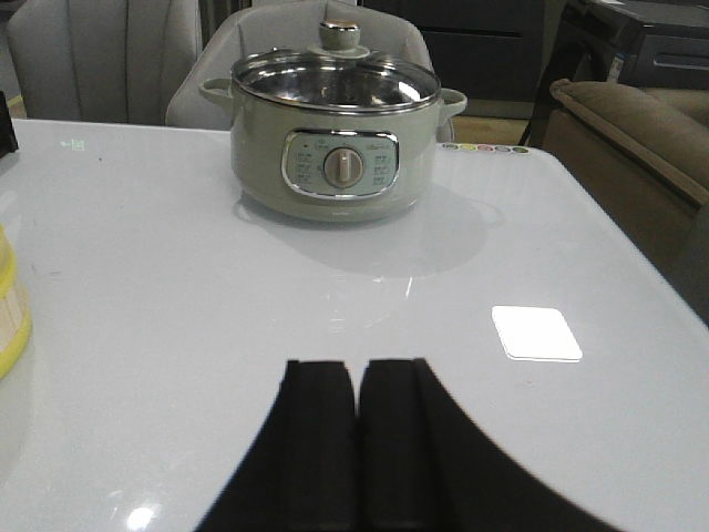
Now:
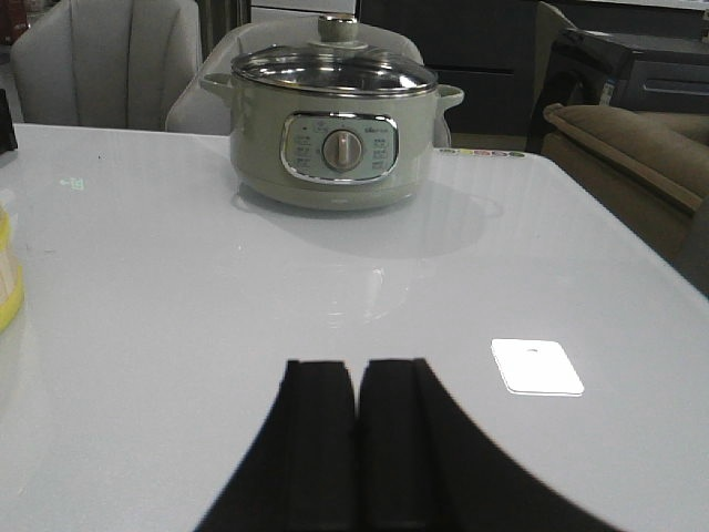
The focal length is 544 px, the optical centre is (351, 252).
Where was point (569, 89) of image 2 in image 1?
[578, 60]
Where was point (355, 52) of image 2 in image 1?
[356, 61]
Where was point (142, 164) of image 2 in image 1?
[143, 167]
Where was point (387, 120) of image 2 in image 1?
[388, 136]
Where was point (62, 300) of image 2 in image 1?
[69, 330]
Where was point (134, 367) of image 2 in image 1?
[141, 405]
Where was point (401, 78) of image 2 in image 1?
[404, 86]
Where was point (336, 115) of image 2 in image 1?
[337, 133]
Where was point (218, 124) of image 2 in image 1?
[220, 117]
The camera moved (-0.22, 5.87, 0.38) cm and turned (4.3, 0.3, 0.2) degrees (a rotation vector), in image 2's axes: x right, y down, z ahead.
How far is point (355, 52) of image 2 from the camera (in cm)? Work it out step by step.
Match in image 1: (356, 61)
Lens distortion: small
Corrected for the turn = (356, 61) rotated by (-4.3, -0.3, -0.2) degrees = (352, 106)
Shift in y = 106 - 52 = 54 px
Pixels from centre = 106 - 252 = -146 px
Depth = (focal length * move down - pixels from centre * move ahead) / shift = (544 * 5.87 - (-146) * 0.38) / 54 = (3193.28 - (-55.48)) / 54 = 3248.76 / 54 = 60.2 cm
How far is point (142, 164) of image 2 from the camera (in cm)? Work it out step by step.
Match in image 1: (143, 167)
Lens distortion: small
Corrected for the turn = (143, 167) rotated by (-4.3, -0.3, -0.2) degrees = (141, 209)
Shift in y = 209 - 164 = 45 px
Pixels from centre = 209 - 252 = -43 px
Depth = (focal length * move down - pixels from centre * move ahead) / shift = (544 * 5.87 - (-43) * 0.38) / 45 = (3193.28 - (-16.34)) / 45 = 3209.62 / 45 = 71.3 cm
